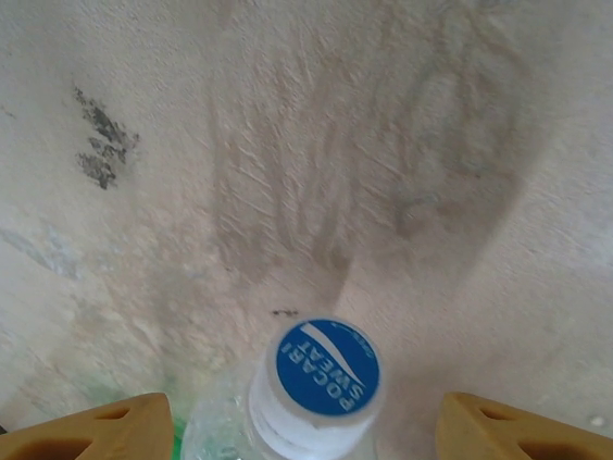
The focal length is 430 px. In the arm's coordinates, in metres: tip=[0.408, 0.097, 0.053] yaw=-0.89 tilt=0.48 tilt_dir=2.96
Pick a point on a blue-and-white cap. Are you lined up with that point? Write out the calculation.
Blue-and-white cap: at (320, 382)
Spot straight below the gripper: (304, 412)
Error right in the image ≈ 0.002 m
Error up in the image ≈ 0.009 m
Image right, in the arm's axes = (cos(yaw), sin(yaw)) = (cos(-0.89), sin(-0.89)) = (0.629, -0.777)
Image up, in the arm's axes = (-sin(yaw), cos(yaw)) = (0.777, 0.629)
Move = error right × image right + error up × image up = 0.002 × (0.629, -0.777) + 0.009 × (0.777, 0.629) = (0.008, 0.004) m
New position = tip + move = (0.408, 0.097) + (0.008, 0.004) = (0.416, 0.101) m
Distance to move = √(0.008² + 0.004²) = 0.009 m
Lined up (within 0.02 m)? 0.009 < 0.02, so yes
